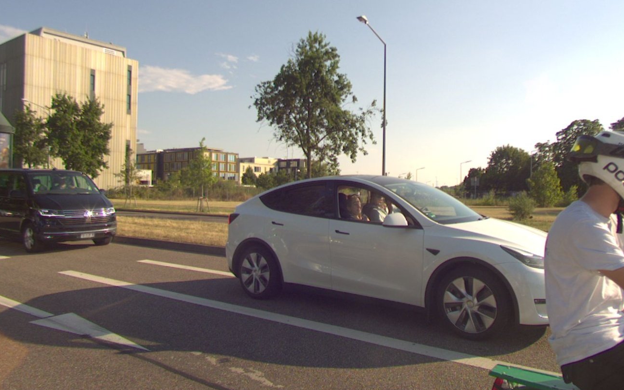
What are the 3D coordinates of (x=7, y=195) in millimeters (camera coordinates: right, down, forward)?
(-7029, 11, 11374)

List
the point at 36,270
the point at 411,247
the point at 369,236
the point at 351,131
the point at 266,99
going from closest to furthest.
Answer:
the point at 411,247, the point at 369,236, the point at 36,270, the point at 351,131, the point at 266,99

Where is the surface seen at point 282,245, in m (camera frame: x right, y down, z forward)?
(-0.36, 0.61, 6.06)

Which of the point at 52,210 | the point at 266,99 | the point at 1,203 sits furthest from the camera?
the point at 266,99

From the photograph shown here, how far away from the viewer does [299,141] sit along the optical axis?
29911mm

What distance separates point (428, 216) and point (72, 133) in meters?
46.9

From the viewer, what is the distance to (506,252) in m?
4.41

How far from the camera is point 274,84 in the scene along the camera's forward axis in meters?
26.8

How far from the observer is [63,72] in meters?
75.2

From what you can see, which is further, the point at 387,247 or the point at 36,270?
the point at 36,270

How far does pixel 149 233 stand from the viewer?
45.9 feet

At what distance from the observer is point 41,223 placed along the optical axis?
11.1 metres

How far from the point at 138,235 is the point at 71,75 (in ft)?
240

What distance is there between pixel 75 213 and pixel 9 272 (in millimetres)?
2919

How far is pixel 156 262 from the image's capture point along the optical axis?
992 cm

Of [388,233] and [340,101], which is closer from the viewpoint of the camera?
[388,233]

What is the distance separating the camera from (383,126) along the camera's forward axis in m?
25.8

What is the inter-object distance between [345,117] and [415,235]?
75.6ft

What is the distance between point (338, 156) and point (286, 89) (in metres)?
5.99

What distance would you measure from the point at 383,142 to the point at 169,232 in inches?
566

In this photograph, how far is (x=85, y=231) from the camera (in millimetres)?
11490

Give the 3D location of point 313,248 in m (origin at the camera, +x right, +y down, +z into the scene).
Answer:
(0.03, 0.61, 5.73)

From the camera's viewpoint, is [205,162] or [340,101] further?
[205,162]
